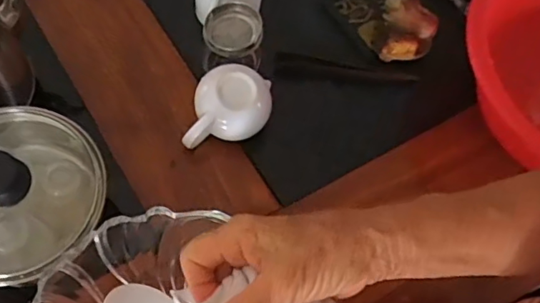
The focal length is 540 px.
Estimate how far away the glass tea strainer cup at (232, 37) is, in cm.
57.8
